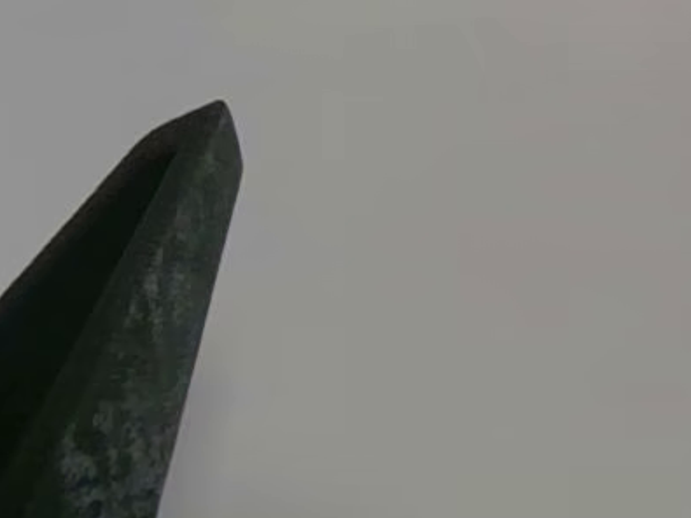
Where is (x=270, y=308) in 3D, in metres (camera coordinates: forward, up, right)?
(0.214, -0.009, -0.013)

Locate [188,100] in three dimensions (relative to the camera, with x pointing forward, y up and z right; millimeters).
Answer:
(254, 35, -33)

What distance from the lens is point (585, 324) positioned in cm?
18.9

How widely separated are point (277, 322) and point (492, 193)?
0.046 m

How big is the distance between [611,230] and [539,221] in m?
0.014

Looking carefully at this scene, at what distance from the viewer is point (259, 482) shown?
19.5cm

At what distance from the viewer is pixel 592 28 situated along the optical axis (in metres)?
0.226

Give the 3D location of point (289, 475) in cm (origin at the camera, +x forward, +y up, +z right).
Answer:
(19.3, -3.5, -0.8)

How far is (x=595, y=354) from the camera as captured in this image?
0.185 meters

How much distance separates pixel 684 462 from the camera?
0.169 meters

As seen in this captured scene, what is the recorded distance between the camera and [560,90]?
0.721 ft

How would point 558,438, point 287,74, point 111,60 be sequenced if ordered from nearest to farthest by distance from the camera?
1. point 558,438
2. point 287,74
3. point 111,60

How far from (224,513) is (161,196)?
9.7 cm

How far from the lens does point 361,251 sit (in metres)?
0.214

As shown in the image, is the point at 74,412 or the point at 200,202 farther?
the point at 200,202

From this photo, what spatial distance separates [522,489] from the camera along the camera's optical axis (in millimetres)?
177

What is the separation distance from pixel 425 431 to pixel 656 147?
0.067 meters

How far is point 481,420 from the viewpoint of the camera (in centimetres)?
18.6

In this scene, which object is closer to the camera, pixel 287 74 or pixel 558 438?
pixel 558 438

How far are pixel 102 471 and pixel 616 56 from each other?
158 mm

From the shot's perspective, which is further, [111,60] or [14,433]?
[111,60]

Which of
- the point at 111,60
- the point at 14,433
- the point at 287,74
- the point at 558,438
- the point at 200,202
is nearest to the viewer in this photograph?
the point at 14,433

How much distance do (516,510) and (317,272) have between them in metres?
0.062
